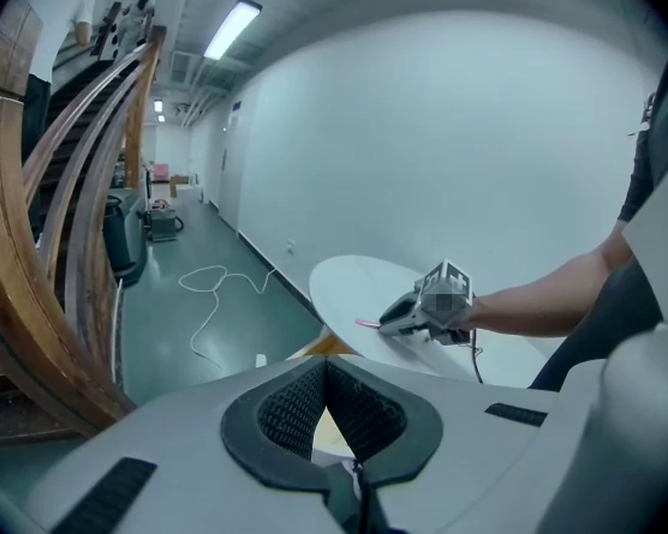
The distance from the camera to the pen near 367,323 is 40.7 centimeters.
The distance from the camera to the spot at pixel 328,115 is 100.7 centimeters.
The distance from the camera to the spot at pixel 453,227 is 70.7 centimeters.
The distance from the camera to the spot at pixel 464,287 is 25.4 centimeters.
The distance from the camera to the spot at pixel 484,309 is 25.8 centimeters.
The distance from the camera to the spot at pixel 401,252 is 88.6 centimeters.
